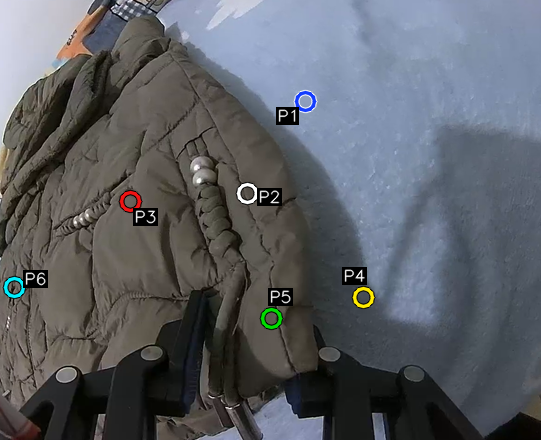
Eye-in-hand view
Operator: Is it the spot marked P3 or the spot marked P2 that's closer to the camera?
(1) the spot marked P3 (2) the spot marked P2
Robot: (2)
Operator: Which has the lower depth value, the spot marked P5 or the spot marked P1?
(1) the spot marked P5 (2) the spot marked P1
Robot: (1)
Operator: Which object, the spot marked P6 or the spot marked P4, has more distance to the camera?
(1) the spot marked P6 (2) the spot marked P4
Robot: (1)
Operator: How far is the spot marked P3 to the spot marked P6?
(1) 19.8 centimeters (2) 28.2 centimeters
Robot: (2)
